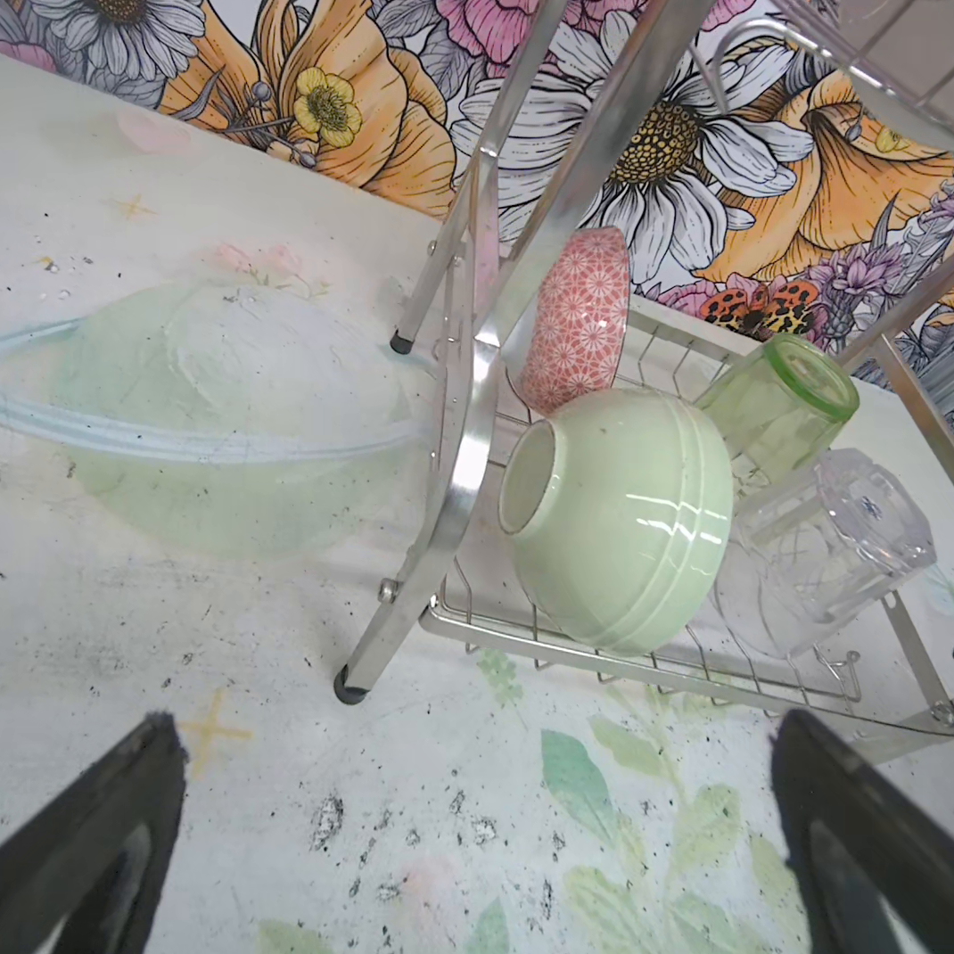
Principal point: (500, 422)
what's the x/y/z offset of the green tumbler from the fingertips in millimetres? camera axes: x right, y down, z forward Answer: [163, -54, 230]
